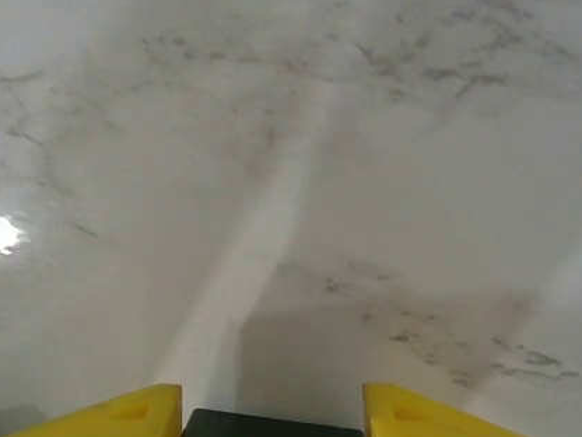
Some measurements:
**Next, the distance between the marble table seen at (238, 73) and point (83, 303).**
2.1 inches

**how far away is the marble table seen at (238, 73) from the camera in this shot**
3.9 inches

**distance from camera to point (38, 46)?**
3.9 inches

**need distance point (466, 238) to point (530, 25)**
1.5 inches

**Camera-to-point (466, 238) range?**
3.9 inches

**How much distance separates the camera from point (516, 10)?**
3.7 inches

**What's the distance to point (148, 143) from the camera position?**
4.0 inches

